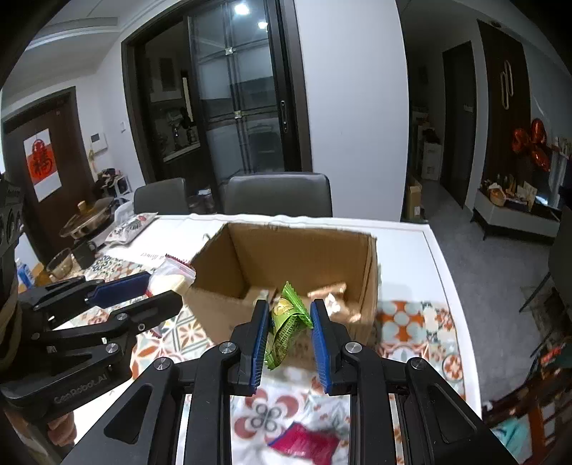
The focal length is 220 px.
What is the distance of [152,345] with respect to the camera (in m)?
0.332

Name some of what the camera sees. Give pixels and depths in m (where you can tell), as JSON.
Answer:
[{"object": "cardboard box", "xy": [304, 250], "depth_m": 0.336}, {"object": "green snack packet", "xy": [286, 326], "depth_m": 0.110}, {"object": "pink packet", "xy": [304, 442]}]

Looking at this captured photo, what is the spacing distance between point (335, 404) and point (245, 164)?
1.594 metres

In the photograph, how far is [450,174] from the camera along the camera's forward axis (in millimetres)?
2364

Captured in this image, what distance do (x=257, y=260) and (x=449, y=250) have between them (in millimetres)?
1820

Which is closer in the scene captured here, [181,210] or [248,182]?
[248,182]

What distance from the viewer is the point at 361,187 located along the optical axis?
4.331 ft

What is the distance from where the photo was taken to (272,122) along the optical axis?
1305 mm

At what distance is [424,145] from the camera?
2571mm

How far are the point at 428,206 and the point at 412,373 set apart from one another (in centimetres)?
267.9

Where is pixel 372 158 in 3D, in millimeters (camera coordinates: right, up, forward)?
(502, 529, 1188)

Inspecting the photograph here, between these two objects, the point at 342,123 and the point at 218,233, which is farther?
the point at 342,123

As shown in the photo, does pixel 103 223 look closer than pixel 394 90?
Yes

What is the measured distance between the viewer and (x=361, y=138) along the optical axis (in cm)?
113.4

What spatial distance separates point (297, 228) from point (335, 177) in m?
1.121

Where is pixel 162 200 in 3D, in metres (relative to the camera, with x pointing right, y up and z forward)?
(-0.588, 0.215, 0.890)

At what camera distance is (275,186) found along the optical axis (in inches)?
27.87

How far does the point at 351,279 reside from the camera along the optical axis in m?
0.342
